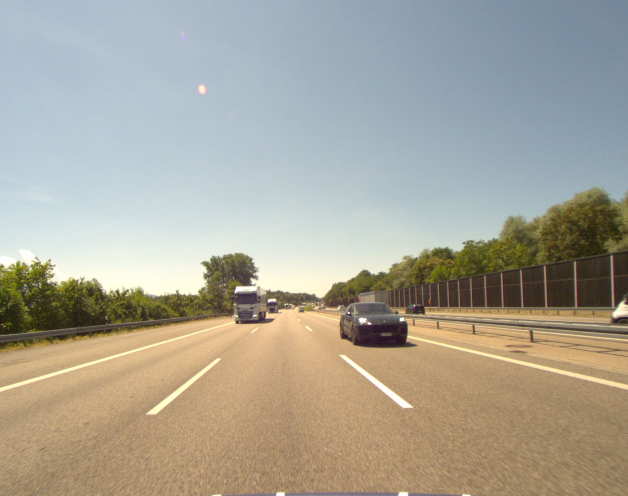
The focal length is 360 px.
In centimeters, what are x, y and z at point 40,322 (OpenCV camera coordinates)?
(-1997, 532, 2413)

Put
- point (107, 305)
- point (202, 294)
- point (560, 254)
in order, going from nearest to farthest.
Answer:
point (107, 305), point (560, 254), point (202, 294)

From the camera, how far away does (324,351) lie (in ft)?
41.9

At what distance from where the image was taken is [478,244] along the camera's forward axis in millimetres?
60750

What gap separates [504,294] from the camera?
49.6m

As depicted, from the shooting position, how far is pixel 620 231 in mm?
40357

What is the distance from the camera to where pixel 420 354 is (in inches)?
463

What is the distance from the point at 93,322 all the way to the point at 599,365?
35.2m

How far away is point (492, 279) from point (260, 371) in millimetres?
50494

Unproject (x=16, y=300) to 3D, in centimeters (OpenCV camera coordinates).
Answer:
(-1658, 289, 1852)

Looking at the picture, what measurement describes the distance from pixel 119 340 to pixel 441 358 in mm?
17207

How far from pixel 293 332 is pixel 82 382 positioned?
15.7 meters

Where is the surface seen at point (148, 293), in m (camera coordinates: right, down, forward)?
(-20.51, 5.57, 42.77)

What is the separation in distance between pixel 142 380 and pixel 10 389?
109 inches

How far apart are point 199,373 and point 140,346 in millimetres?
9061

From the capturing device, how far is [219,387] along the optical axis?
713 cm

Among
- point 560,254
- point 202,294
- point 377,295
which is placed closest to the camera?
point 560,254

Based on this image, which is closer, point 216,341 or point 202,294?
point 216,341

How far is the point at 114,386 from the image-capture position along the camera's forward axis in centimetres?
734

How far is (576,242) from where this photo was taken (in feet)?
130

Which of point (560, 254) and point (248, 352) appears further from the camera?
point (560, 254)

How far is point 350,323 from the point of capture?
16.6 m

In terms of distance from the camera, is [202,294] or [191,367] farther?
[202,294]
